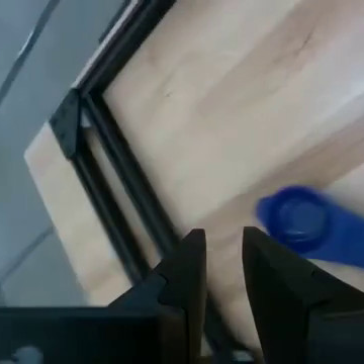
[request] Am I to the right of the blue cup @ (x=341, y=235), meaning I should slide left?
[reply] nope
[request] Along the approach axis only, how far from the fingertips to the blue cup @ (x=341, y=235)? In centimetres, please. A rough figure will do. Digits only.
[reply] 11
